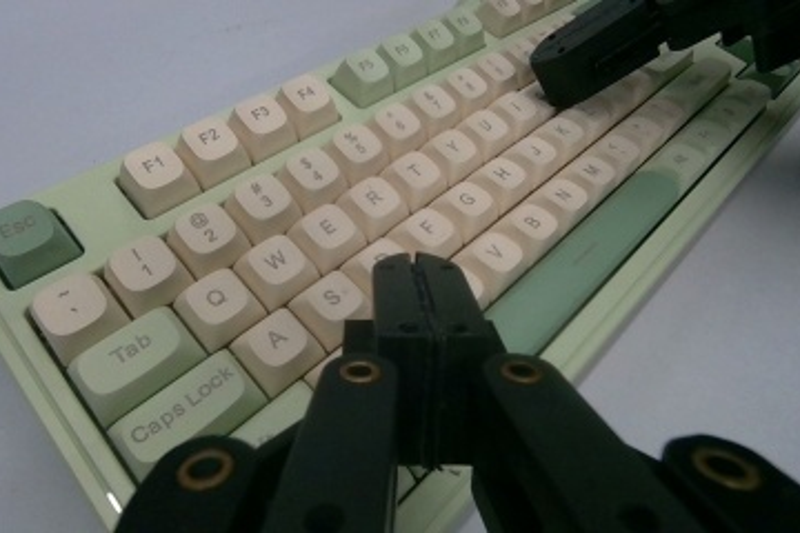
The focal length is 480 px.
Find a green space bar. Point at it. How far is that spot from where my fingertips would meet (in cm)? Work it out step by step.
Where the fingertips would meet: at (403, 298), depth: about 11.4 cm
Green space bar: at (550, 294), depth: about 13.9 cm
Forward = object depth - fingertip depth = 13.9 - 11.4 = 2.5 cm
Right of the fingertips: about 4.4 cm
Down from the fingertips: about 0.0 cm
Straight-line distance = sqrt(forward^2 + right^2 + down^2) = sqrt(2.5^2 + 4.4^2 + 0.0^2) = 5.1 cm
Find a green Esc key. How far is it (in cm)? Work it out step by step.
Location: (30, 245)
Edge pixels: (10, 205), (45, 272)
Size in pixels = sqrt((45 - 10)^2 + (272 - 205)^2) = 76 px
True size: about 1.9 cm
Depth = focal length * true size / size in pixels = 480 * 1.9 / 76 = 12.0 cm
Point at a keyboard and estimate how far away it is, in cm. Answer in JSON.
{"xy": [163, 283], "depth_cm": 12.4}
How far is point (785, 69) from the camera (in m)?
0.227
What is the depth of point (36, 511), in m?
0.120
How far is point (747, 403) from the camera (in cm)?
15.5
